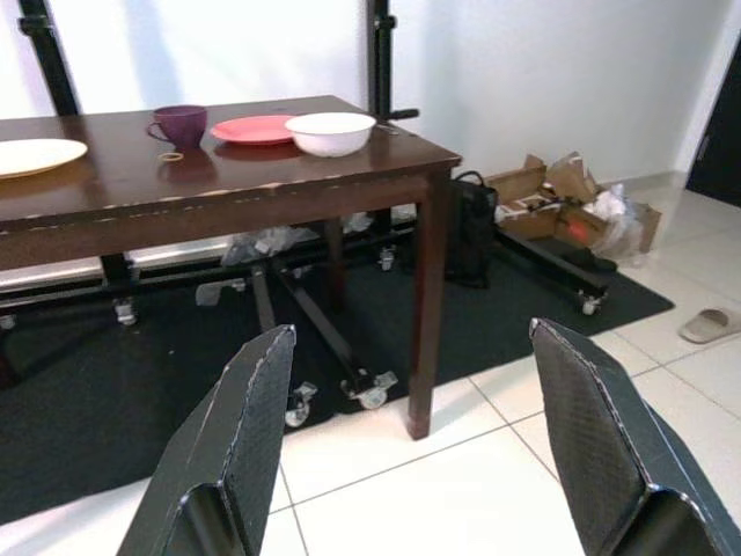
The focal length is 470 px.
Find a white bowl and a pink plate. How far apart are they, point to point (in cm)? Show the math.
White bowl: at (313, 138), depth ~ 72.4 cm
Pink plate: at (256, 130), depth ~ 88.1 cm
Difference in the image plane ~ 14.1 cm
Depth difference = 88.1 - 72.4 = 15.7 cm
Total distance = sqrt(difference in the image plane**2 + depth difference**2) = sqrt(14.1**2 + 15.7**2) = 21.1 cm
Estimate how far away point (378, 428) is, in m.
1.049
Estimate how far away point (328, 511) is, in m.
0.875
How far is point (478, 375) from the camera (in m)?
1.190
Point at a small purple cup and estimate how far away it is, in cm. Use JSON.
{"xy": [181, 124], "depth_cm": 77.0}
